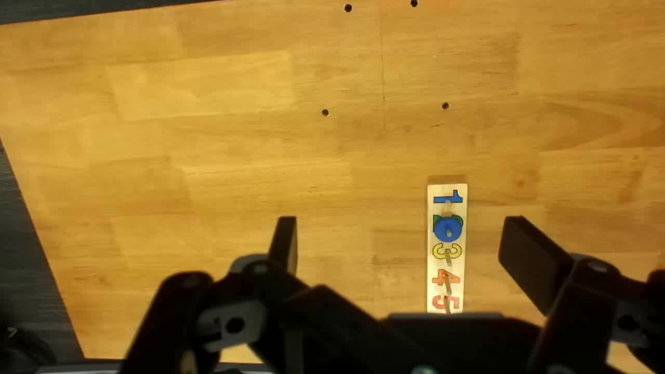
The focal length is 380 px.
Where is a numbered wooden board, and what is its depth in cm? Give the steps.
Pixel: (438, 264)
Edge pixels: (427, 247), (465, 247)
Size in pixels = 465 − 427 = 38 px
Physical size ≈ 5.4 cm
Depth = focal length × physical size ÷ size in pixels = 380 × 5.4 ÷ 38 = 54.0 cm
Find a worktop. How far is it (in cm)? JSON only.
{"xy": [311, 156], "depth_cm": 55.0}
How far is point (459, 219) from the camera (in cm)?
54.3
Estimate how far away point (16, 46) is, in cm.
55.9
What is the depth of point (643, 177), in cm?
49.3
